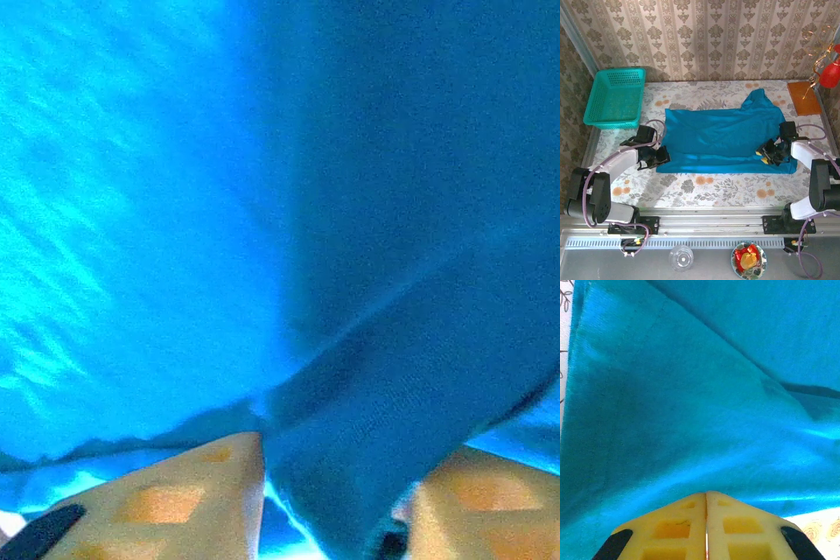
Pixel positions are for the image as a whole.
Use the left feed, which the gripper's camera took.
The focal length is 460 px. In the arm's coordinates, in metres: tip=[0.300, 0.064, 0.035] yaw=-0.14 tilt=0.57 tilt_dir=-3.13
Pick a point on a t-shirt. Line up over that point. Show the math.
T-shirt: at (120, 233)
Going straight down, the gripper lands at: (327, 453)
Offset right in the image ≈ -0.088 m
Offset up in the image ≈ 0.021 m
Image right, in the arm's axes = (cos(yaw), sin(yaw)) = (cos(-0.14), sin(-0.14)) = (0.990, -0.140)
Image up, in the arm's axes = (-sin(yaw), cos(yaw)) = (0.140, 0.990)
Move = offset right * image right + offset up * image up = -0.088 * (0.990, -0.140) + 0.021 * (0.140, 0.990) = (-0.084, 0.033) m
New position = tip + move = (0.300, 0.064) + (-0.084, 0.033) = (0.216, 0.097) m
Distance to move = sqrt((-0.084)^2 + 0.033^2) = 0.090 m
Lined up before the move (within 0.02 m)? 0.090 >= 0.02, so no
